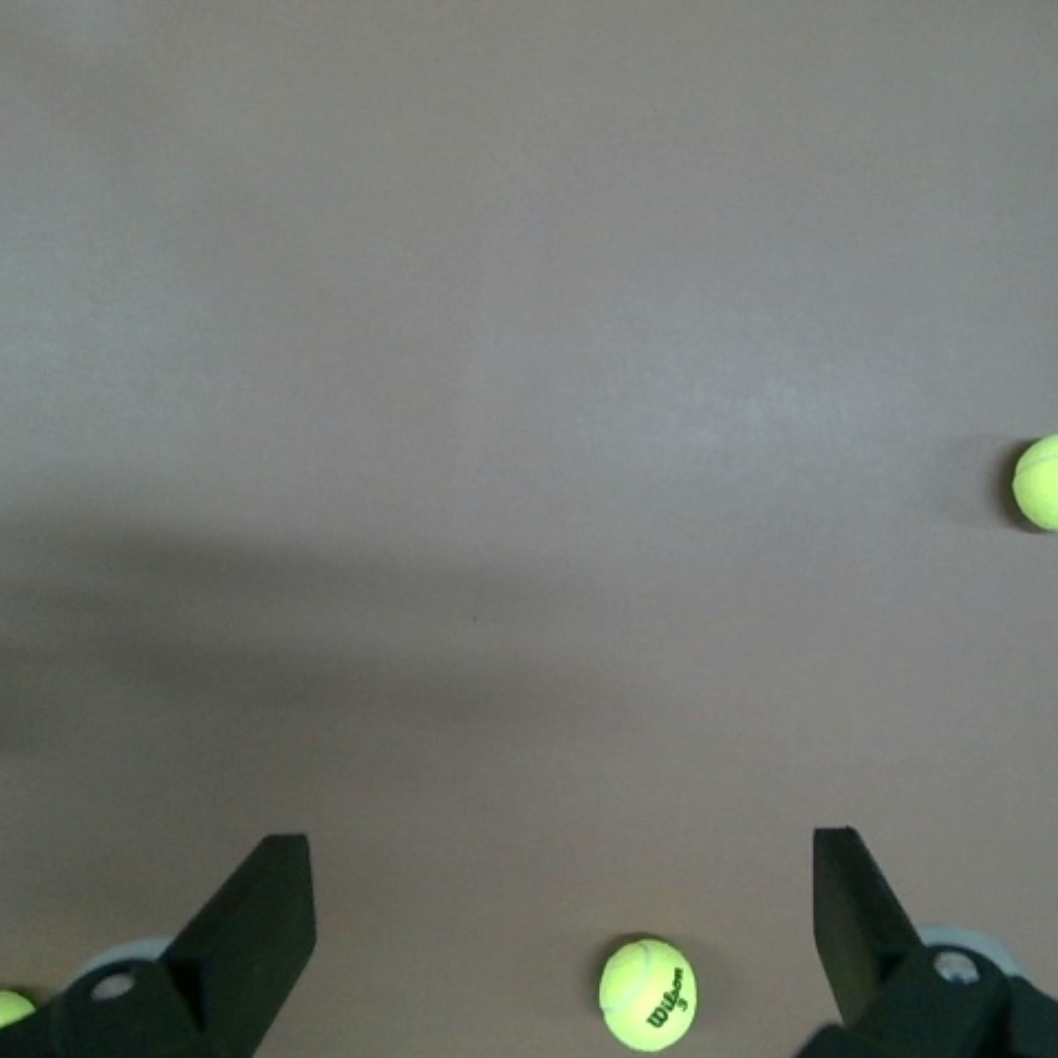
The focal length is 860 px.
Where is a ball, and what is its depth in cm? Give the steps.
Position in the image: (646, 981)
Edges: (600, 994), (695, 994)
Size in the image = 695 - 600 = 95 px
Actual size ≈ 6.4 cm
Depth = focal length · actual size / size in the image = 860 · 6.4 / 95 = 57.9 cm
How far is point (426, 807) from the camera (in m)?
0.608
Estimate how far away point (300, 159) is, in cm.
57.1
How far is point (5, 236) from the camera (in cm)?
57.2
